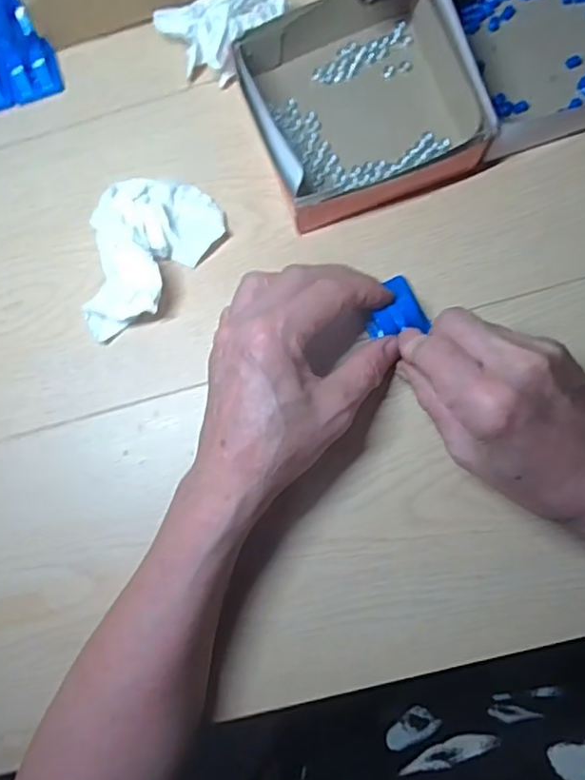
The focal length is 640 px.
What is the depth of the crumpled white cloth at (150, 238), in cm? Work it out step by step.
Edges: (211, 198), (90, 332)
Physical size ≈ 11.2 cm
Apparent size = √((211 - 90)² + (332 - 198)²) = 181 px
Depth = focal length × physical size / apparent size = 640 × 11.2 / 181 = 39.6 cm
